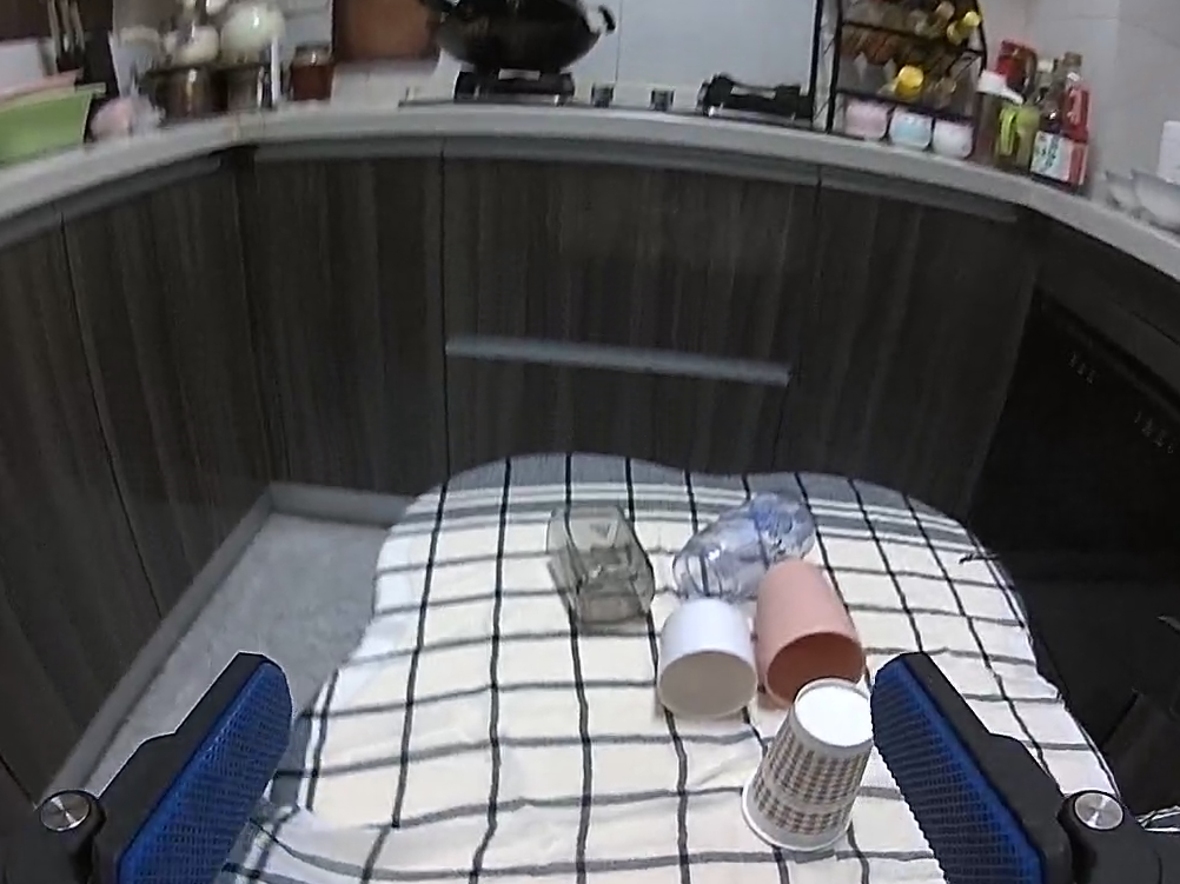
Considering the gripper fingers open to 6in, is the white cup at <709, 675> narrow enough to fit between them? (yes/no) Yes
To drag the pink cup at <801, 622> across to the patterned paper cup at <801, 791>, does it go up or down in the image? Down
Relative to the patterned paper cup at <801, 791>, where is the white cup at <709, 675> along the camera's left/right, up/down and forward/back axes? 1.6in to the left, then 1.8in up, then 3.7in forward
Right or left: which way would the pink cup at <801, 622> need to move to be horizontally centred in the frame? Left
